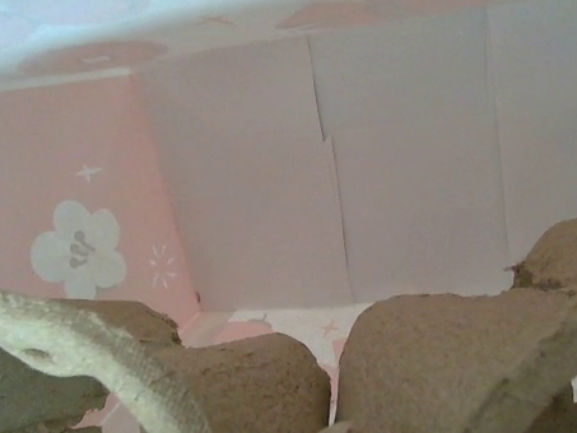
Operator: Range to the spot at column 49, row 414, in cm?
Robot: Approximately 9.9 cm.
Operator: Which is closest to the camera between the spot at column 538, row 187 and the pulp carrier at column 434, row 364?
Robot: The pulp carrier at column 434, row 364.
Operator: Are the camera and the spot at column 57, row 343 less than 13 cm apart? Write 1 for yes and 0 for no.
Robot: 1
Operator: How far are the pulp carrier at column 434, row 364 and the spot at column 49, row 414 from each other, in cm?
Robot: Approximately 7.7 cm.
